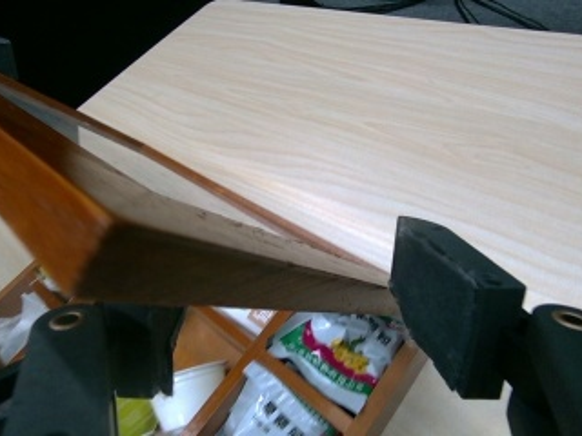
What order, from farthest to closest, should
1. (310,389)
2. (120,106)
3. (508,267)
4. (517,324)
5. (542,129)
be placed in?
(120,106) > (542,129) > (508,267) > (310,389) > (517,324)

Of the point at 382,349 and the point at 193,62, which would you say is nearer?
the point at 382,349

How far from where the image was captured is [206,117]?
43.0cm

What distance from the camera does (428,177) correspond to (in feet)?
1.046

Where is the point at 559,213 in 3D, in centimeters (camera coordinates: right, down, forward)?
(17.8, -0.3, 27.8)

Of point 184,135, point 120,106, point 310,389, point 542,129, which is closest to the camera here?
point 310,389

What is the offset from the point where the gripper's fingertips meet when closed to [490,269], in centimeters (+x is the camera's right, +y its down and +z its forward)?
(3.6, 0.3, -3.9)

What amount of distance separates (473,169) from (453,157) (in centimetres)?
1.9

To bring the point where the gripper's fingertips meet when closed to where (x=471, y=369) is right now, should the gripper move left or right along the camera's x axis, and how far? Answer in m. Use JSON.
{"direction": "right", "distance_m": 0.033}

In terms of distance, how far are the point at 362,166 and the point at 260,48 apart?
0.808 ft

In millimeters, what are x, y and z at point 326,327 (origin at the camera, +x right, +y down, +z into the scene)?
(19, 59, 216)

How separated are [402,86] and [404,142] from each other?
0.077m

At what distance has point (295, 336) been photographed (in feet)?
0.703

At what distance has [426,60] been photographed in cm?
40.4

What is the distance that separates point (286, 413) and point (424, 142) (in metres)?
0.245

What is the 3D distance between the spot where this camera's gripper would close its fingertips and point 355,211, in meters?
0.207

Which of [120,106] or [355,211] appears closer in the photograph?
[355,211]

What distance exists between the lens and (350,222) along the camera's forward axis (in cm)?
30.9

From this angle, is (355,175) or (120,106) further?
(120,106)

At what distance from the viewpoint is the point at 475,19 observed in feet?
4.911

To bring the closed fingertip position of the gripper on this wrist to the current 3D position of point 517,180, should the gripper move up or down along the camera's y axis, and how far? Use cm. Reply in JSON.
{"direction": "up", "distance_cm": 3.3}

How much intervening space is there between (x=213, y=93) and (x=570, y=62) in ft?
1.126

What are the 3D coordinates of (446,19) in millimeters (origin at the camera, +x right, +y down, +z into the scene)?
(585, -755, 1543)

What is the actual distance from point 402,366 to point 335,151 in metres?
0.209

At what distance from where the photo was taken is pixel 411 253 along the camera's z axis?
0.088 m

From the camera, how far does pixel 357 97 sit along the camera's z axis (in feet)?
1.294

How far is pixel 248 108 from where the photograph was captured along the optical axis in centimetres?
42.3
